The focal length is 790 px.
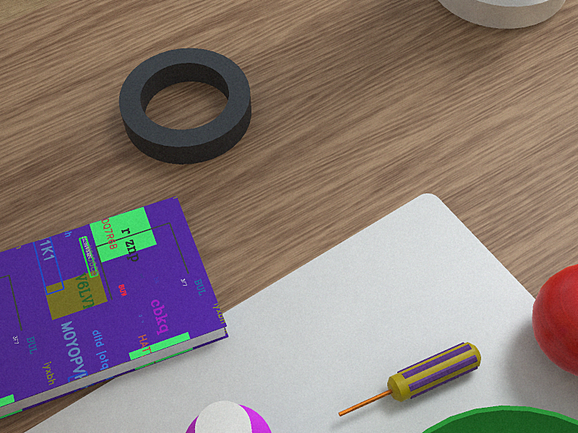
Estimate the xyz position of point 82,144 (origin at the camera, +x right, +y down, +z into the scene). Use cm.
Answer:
(-17.8, -6.2, 68.1)

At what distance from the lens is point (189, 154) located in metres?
0.657

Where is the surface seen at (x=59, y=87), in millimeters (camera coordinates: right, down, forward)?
(-208, -117, 717)

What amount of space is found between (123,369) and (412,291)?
0.724ft

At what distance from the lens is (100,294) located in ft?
1.898

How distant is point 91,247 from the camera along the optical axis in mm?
601

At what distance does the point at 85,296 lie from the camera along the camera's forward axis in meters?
0.578

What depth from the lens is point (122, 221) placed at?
0.613 meters

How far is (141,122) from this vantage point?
66.3 centimetres

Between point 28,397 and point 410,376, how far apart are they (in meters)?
0.261

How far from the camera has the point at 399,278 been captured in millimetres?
605

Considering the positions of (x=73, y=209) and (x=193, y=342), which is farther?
(x=73, y=209)

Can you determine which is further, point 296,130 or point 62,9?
point 62,9

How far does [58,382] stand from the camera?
0.542 m

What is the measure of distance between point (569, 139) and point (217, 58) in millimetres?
313

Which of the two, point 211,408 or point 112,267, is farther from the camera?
point 112,267

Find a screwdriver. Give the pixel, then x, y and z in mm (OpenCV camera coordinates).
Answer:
(428, 374), at (96, 108, 543)

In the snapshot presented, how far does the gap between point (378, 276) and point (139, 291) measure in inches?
7.09
